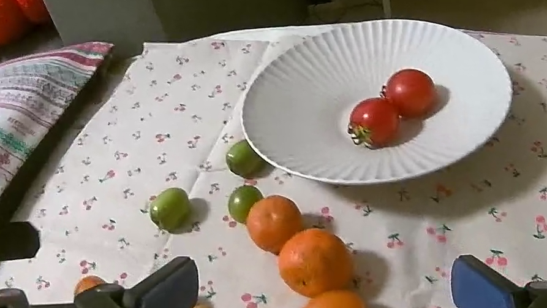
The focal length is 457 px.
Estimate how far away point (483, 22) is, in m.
1.143
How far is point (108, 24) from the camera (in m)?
0.546
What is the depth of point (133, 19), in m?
0.539
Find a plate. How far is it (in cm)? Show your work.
Pixel: (475, 60)
Edges: (240, 114), (512, 90)
Span in pixels = sqrt((512 - 240)**2 + (114 - 90)**2) = 273 px
Actual span ~ 20.9 cm
Depth = focal length * actual span / span in pixels = 457 * 20.9 / 273 = 35.0 cm
